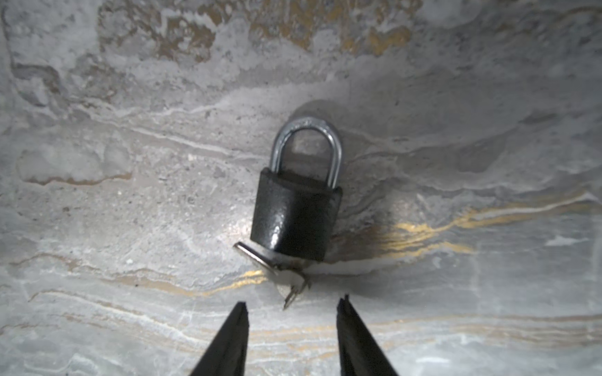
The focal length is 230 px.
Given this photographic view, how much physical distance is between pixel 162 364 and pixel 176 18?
6.93 inches

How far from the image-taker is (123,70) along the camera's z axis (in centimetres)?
9.2

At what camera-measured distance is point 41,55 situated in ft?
0.314

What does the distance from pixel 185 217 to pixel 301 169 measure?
0.060 m

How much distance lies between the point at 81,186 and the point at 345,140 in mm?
130

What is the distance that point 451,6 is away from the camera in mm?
72

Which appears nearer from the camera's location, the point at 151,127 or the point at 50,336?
the point at 151,127

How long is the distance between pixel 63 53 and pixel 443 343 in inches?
8.01

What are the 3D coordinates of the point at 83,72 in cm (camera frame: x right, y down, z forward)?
(-9.3, -4.6, 9.5)

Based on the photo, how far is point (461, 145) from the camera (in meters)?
0.083

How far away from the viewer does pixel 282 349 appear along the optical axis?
124 mm

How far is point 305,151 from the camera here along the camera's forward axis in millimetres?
91

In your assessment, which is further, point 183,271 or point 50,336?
point 50,336

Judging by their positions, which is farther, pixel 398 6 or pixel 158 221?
pixel 158 221

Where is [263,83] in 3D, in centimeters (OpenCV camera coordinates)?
(-1.4, -3.7, 8.6)

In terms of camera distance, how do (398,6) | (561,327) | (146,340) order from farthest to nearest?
(146,340) → (561,327) → (398,6)

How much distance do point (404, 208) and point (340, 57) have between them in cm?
5.8

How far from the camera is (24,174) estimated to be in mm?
116

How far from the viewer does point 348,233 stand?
0.326ft

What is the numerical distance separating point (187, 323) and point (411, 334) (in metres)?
0.116

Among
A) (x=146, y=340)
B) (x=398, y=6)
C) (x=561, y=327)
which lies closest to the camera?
(x=398, y=6)

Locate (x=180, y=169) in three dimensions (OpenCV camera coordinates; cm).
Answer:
(-5.4, -0.8, 10.2)

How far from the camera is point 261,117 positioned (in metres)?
0.090
